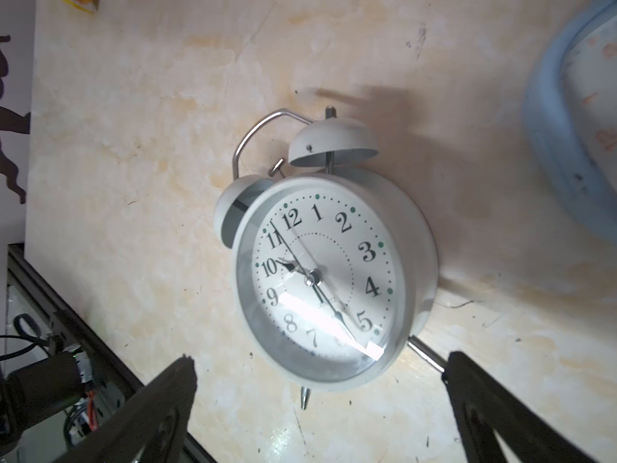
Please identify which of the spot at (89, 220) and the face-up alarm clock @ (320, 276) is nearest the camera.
The face-up alarm clock @ (320, 276)

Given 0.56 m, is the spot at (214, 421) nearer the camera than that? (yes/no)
Yes

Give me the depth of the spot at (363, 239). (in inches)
4.8 in

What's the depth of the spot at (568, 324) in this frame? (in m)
0.124 m

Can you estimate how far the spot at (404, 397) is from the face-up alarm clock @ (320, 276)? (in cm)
10.1 cm

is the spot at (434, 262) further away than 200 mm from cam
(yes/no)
No

